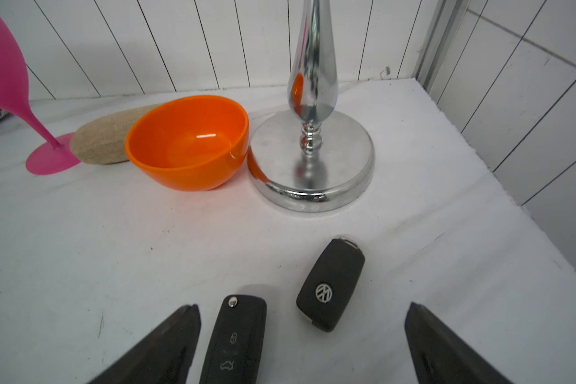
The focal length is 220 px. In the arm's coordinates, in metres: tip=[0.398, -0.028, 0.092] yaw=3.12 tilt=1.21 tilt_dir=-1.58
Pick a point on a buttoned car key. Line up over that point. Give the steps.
Buttoned car key: at (236, 339)
Going straight down, the gripper lands at: (304, 352)
Offset right in the image: about -0.045 m
Offset up in the image: about 0.003 m
Image right, in the arm's axes = (cos(yaw), sin(yaw)) = (cos(3.12), sin(3.12)) = (-1.000, 0.022)
Image up, in the arm's axes = (-sin(yaw), cos(yaw)) = (-0.022, -1.000)
Move = offset right * image right + offset up * image up = -0.045 * (-1.000, 0.022) + 0.003 * (-0.022, -1.000) = (0.045, -0.004) m
Goal = tip + move = (0.398, -0.028) + (0.045, -0.004) = (0.443, -0.032) m
Distance to move = sqrt(0.045^2 + (-0.004)^2) = 0.045 m
Lined up to begin with (within 0.02 m)? 0.045 >= 0.02, so no
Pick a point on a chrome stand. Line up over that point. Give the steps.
Chrome stand: at (312, 161)
Going straight down, the gripper lands at: (304, 352)
Offset right in the image: about 0.008 m
Offset up in the image: about 0.160 m
Image right, in the arm's axes = (cos(yaw), sin(yaw)) = (cos(3.12), sin(3.12)) = (-1.000, 0.022)
Image up, in the arm's axes = (-sin(yaw), cos(yaw)) = (-0.022, -1.000)
Move = offset right * image right + offset up * image up = 0.008 * (-1.000, 0.022) + 0.160 * (-0.022, -1.000) = (-0.012, -0.160) m
Goal = tip + move = (0.398, -0.028) + (-0.012, -0.160) = (0.386, -0.188) m
Distance to move = sqrt((-0.012)^2 + (-0.160)^2) = 0.160 m
Lined up to begin with (within 0.02 m)? 0.160 >= 0.02, so no
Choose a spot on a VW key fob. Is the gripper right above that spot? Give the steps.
VW key fob: at (331, 286)
Going straight down, the gripper lands at: (304, 352)
Offset right in the image: about 0.020 m
Offset up in the image: about 0.036 m
Image right, in the arm's axes = (cos(yaw), sin(yaw)) = (cos(3.12), sin(3.12)) = (-1.000, 0.022)
Image up, in the arm's axes = (-sin(yaw), cos(yaw)) = (-0.022, -1.000)
Move = offset right * image right + offset up * image up = 0.020 * (-1.000, 0.022) + 0.036 * (-0.022, -1.000) = (-0.021, -0.036) m
Goal = tip + move = (0.398, -0.028) + (-0.021, -0.036) = (0.377, -0.064) m
Distance to move = sqrt((-0.021)^2 + (-0.036)^2) = 0.042 m
Lined up (within 0.02 m)? 0.042 >= 0.02, so no
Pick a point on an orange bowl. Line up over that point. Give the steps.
Orange bowl: at (188, 151)
Going straight down, the gripper lands at: (304, 352)
Offset right in the image: about -0.135 m
Offset up in the image: about 0.176 m
Image right, in the arm's axes = (cos(yaw), sin(yaw)) = (cos(3.12), sin(3.12)) = (-1.000, 0.022)
Image up, in the arm's axes = (-sin(yaw), cos(yaw)) = (-0.022, -1.000)
Move = offset right * image right + offset up * image up = -0.135 * (-1.000, 0.022) + 0.176 * (-0.022, -1.000) = (0.131, -0.179) m
Goal = tip + move = (0.398, -0.028) + (0.131, -0.179) = (0.529, -0.207) m
Distance to move = sqrt(0.131^2 + (-0.179)^2) = 0.222 m
Lined up to begin with (within 0.02 m)? 0.222 >= 0.02, so no
